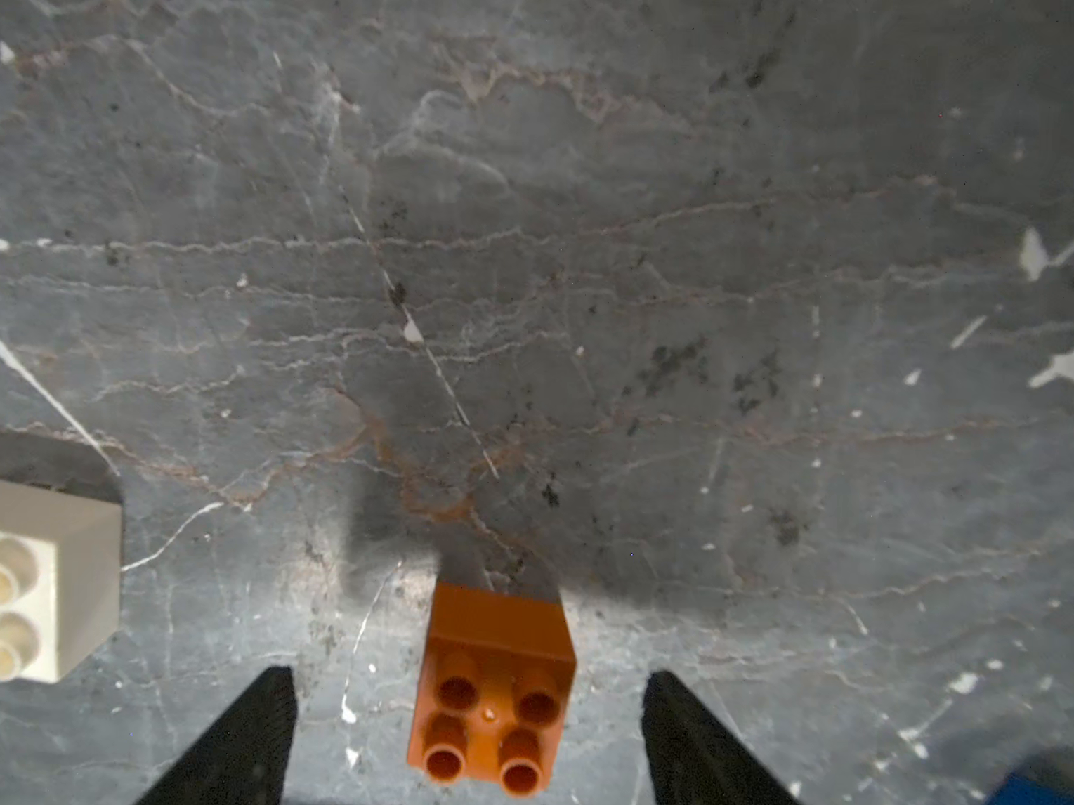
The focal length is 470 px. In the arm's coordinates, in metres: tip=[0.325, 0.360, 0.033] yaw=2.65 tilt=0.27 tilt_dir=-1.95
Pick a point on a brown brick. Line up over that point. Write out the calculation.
Brown brick: at (492, 699)
Where the gripper would land: (477, 690)
Error right in the image ≈ 0.003 m
Error up in the image ≈ -0.004 m
Image right, in the arm's axes = (cos(yaw), sin(yaw)) = (cos(2.65), sin(2.65)) = (-0.882, 0.472)
Image up, in the arm's axes = (-sin(yaw), cos(yaw)) = (-0.472, -0.882)
Move = error right × image right + error up × image up = 0.003 × (-0.882, 0.472) + (-0.004) × (-0.472, -0.882) = (-0.001, 0.005) m
Target = tip + move = (0.325, 0.360) + (-0.001, 0.005) = (0.324, 0.365) m
Length of the move = √((-0.001)² + 0.005²) = 0.005 m
Already lined up (within 0.02 m)? 0.005 < 0.02, so yes
